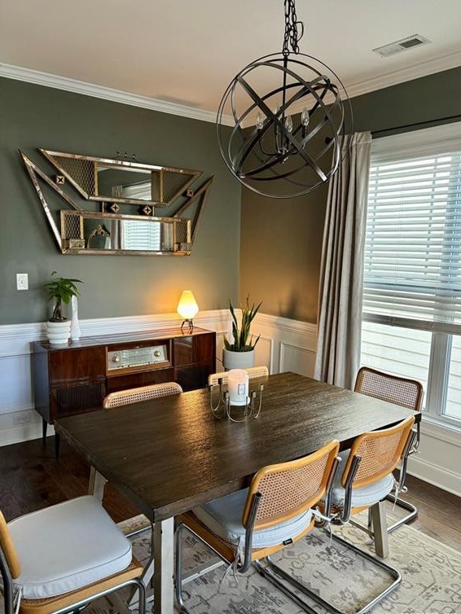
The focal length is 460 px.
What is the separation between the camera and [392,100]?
308 centimetres

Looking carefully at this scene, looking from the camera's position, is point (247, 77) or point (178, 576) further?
point (247, 77)

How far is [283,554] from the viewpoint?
222 cm

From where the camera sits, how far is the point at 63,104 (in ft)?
10.9

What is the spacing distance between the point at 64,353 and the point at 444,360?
2.48m

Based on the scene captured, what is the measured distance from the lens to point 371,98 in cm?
320

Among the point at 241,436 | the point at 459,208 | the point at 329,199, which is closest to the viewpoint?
the point at 241,436

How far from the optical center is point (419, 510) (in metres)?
2.66

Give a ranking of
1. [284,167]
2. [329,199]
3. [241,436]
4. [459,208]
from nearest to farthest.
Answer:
1. [241,436]
2. [459,208]
3. [329,199]
4. [284,167]

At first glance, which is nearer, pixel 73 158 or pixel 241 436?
pixel 241 436

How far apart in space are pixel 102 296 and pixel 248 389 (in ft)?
5.79

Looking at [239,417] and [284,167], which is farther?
[284,167]

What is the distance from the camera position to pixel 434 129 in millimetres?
2838

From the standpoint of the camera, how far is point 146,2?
218cm

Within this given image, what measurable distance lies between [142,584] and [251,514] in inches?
17.4

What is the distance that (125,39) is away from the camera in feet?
8.50

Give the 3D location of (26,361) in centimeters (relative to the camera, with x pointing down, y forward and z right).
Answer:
(40, 336, -149)

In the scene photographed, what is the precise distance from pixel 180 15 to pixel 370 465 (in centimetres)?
228

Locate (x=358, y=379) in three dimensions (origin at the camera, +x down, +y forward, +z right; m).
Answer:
(0.43, 2.72, 0.76)

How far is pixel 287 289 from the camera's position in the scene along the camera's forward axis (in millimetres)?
3982

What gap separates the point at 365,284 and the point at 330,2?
1.80 meters

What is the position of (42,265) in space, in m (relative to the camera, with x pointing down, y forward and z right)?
(-0.30, 3.35, -1.36)

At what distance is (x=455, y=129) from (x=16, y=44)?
263 centimetres
